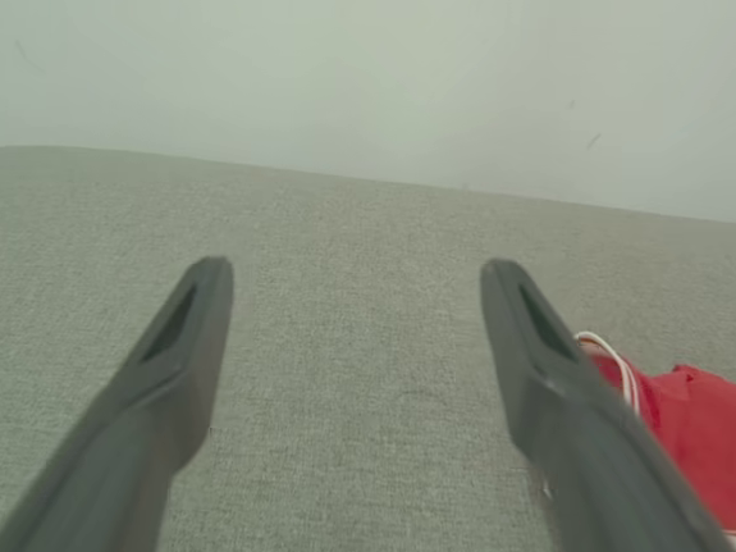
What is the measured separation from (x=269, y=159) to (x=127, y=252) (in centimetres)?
33.0

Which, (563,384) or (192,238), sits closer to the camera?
(563,384)

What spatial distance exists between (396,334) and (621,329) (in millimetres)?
119

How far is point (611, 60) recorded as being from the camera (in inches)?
23.64

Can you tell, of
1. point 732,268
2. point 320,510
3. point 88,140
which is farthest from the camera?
point 88,140

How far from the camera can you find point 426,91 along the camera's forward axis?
24.25 inches

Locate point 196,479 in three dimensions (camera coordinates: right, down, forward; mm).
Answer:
(-63, 75, 234)

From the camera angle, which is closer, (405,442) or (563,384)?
(563,384)

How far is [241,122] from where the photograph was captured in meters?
0.633

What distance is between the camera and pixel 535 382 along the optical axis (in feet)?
0.285

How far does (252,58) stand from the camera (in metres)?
0.597

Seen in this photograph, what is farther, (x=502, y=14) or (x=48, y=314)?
(x=502, y=14)

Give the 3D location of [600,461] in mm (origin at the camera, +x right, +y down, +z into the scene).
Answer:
(27, 21, 76)

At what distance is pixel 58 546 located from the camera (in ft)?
0.209

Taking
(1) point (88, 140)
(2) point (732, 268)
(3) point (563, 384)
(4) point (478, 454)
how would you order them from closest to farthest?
(3) point (563, 384) → (4) point (478, 454) → (2) point (732, 268) → (1) point (88, 140)

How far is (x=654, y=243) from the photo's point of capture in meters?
0.431

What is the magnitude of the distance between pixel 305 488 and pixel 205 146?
1.598 ft

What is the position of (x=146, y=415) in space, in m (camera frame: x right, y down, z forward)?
(-0.028, 0.018, 0.080)

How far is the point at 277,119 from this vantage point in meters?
0.631

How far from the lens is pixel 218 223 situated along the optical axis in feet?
1.258

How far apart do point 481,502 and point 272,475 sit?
7.8 cm

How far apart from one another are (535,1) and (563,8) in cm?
2.7

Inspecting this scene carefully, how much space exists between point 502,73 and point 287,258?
1.187ft
